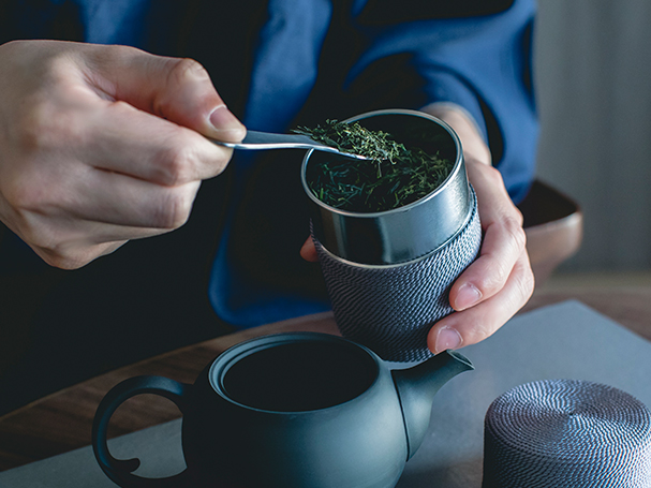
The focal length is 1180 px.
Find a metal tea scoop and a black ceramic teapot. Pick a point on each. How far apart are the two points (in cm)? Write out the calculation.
Metal tea scoop: pixel (284, 143), depth: about 53.0 cm
Black ceramic teapot: pixel (290, 431), depth: about 49.9 cm
Difference across the image: about 12.7 cm
Depth difference = 53.0 - 49.9 = 3.1 cm
Distance = sqrt(difference across the image^2 + depth difference^2) = sqrt(12.7^2 + 3.1^2) = 13.1 cm
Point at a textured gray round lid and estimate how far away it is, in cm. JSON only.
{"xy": [568, 457], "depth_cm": 53.2}
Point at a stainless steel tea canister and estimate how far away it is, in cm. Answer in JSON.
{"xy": [398, 246], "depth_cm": 53.5}
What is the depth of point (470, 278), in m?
0.583
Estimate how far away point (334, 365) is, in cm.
55.6
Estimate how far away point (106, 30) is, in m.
0.767
